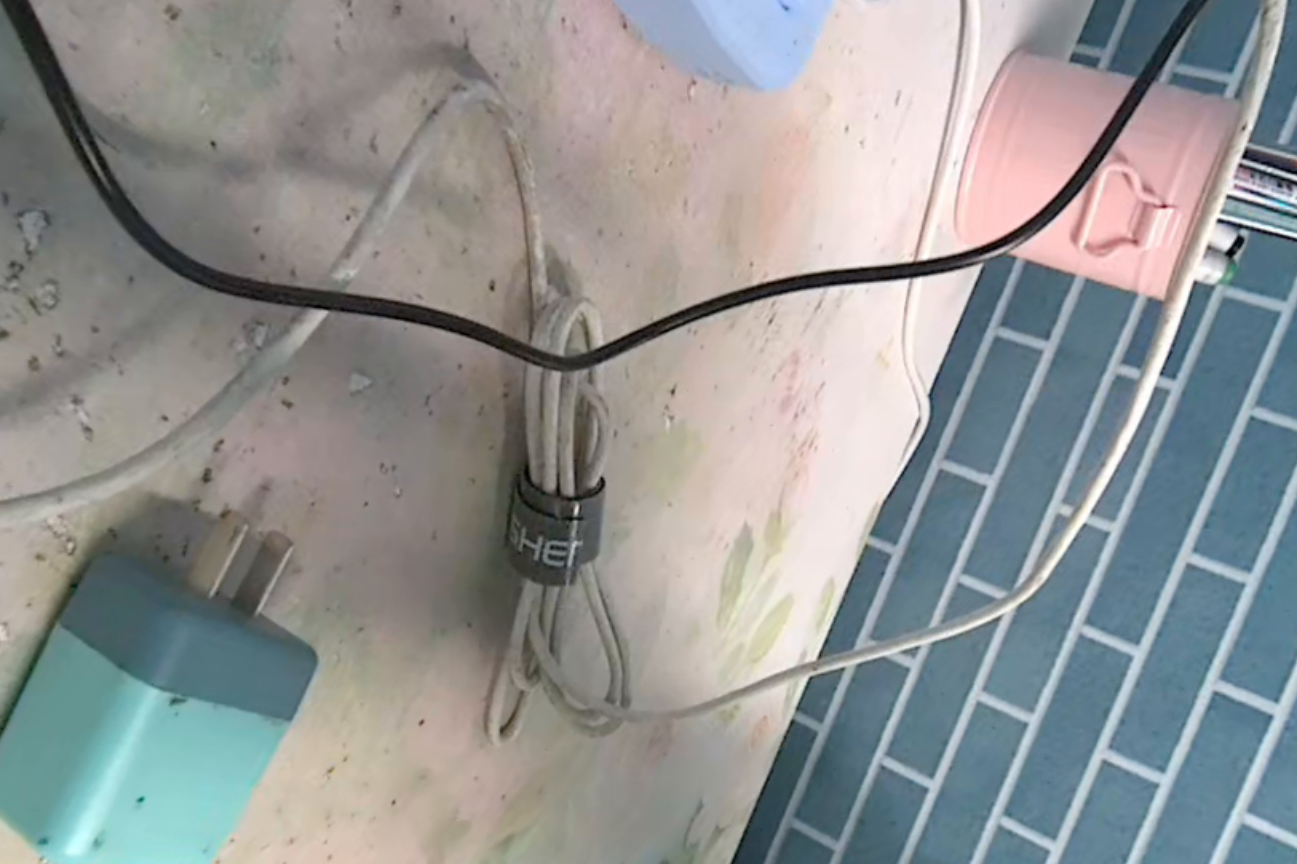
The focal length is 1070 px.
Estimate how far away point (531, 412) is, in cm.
27.2
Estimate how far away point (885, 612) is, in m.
0.704
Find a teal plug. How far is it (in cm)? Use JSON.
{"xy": [162, 695], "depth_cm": 17.9}
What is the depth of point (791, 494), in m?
0.497
